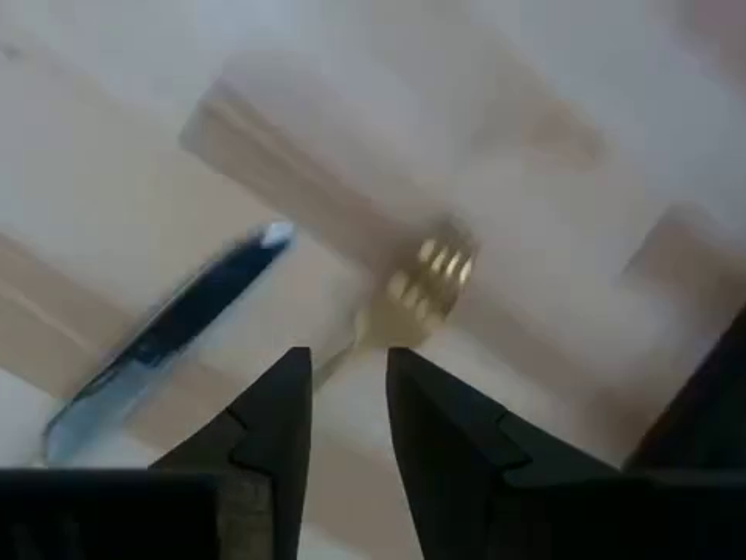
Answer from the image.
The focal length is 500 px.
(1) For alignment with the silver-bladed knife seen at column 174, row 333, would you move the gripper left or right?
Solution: left
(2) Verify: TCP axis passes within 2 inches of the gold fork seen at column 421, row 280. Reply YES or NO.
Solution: YES
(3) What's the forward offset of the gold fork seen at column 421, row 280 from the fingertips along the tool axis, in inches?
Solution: approximately 2.7 inches
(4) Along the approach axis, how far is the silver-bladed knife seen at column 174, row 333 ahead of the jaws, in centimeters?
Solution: approximately 5.3 centimeters
